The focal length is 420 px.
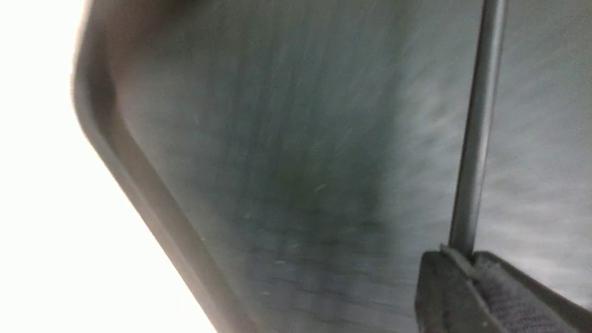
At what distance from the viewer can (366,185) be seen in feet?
0.55

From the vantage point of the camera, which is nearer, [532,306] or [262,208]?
[532,306]

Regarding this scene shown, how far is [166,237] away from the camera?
17.3 cm

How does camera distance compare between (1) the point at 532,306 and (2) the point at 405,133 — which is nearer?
(1) the point at 532,306

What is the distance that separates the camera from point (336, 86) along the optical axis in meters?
0.16

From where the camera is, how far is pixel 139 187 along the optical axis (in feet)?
0.56

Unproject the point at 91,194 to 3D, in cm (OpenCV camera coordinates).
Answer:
(-8.8, 0.9, 17.3)

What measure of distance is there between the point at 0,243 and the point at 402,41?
0.18 meters

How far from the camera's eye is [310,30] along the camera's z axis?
0.521 ft

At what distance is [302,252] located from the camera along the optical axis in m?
0.17

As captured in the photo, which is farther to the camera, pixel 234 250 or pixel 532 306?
pixel 234 250

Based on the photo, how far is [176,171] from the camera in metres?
0.17

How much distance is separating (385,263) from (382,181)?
0.111ft

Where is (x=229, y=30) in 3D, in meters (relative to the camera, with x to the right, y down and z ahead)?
(-0.029, -0.056, 0.163)

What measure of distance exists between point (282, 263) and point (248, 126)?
58mm

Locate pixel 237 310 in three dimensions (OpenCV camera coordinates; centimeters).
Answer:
(-2.8, 5.7, 17.7)

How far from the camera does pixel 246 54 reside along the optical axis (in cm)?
16.3

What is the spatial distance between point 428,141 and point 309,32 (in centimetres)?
6.1

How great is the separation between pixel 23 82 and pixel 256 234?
0.370ft

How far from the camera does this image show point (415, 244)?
0.17 metres
